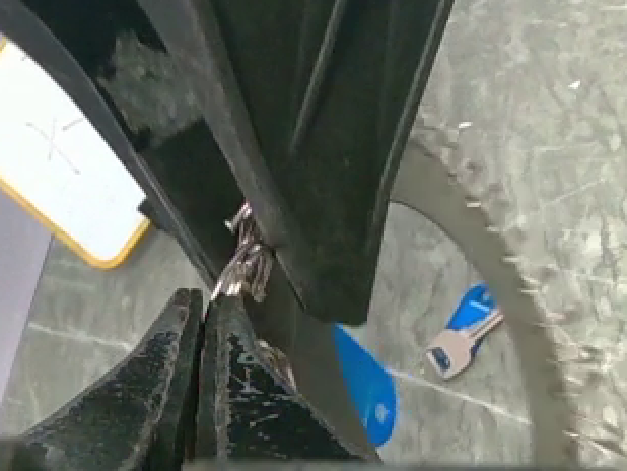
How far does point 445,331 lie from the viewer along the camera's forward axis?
42.3cm

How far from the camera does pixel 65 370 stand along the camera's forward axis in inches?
24.65

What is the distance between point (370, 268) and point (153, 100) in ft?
0.20

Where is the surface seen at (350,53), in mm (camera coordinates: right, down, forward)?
(7, -36, 160)

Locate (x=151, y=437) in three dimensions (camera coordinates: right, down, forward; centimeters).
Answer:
(-1.7, 2.1, 8.1)

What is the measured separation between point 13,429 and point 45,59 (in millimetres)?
539

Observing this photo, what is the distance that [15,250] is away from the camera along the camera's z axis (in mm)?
734

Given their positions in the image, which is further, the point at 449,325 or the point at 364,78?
the point at 449,325

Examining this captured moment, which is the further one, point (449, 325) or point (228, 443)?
point (449, 325)

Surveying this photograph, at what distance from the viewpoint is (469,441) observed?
0.39m

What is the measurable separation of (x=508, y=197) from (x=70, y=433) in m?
0.39

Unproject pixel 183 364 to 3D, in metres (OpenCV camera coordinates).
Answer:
(-0.017, 0.017, 0.105)

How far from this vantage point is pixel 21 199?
626mm

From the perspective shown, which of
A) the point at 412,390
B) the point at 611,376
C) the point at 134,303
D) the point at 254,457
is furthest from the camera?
the point at 134,303

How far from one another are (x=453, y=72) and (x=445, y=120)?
1.46 inches

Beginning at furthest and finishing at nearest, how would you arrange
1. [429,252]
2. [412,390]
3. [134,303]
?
[134,303]
[429,252]
[412,390]

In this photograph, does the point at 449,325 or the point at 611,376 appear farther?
the point at 449,325

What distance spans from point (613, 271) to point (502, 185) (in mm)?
85

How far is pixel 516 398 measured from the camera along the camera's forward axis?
1.260 feet

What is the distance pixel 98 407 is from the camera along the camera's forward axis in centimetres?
9.0

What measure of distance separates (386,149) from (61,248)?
61.5 cm

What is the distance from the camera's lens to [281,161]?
148 millimetres

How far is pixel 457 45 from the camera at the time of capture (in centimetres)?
52.1
